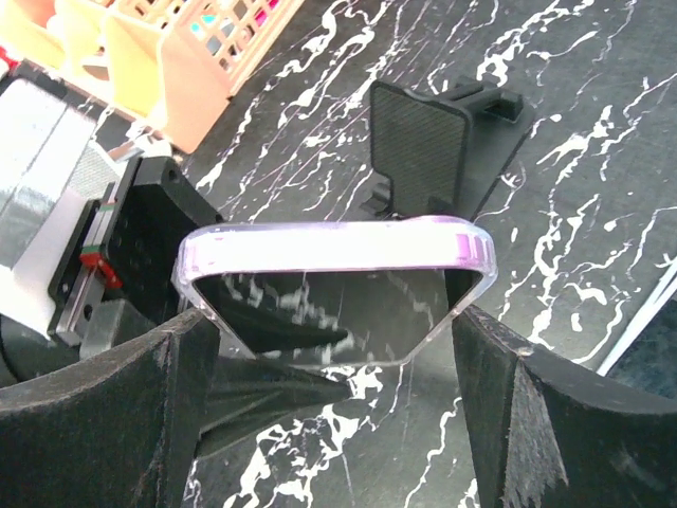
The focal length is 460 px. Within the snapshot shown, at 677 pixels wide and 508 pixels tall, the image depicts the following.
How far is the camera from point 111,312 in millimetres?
155

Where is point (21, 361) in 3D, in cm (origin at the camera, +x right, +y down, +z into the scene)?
(-12.7, 4.3, 18.8)

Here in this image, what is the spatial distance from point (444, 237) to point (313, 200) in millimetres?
278

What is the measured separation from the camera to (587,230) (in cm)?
29.1

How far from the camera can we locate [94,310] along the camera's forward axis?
158 mm

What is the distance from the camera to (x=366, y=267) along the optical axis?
0.100 meters

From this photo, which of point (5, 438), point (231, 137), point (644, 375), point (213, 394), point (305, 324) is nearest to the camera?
point (5, 438)

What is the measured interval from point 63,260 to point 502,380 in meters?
0.152

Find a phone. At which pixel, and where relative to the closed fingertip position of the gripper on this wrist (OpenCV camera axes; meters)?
(336,251), offset (0.000, -0.020, -0.049)

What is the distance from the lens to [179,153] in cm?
44.4

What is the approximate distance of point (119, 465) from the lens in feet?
0.280

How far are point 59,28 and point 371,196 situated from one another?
0.399 meters

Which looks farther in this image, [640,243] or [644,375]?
[640,243]

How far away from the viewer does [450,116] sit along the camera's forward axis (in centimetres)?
24.6

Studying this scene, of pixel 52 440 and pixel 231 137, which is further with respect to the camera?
pixel 231 137

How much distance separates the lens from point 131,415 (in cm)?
9.0

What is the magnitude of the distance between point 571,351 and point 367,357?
6.84 inches

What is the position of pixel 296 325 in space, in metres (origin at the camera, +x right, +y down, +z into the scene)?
(-0.013, 0.022, 0.141)
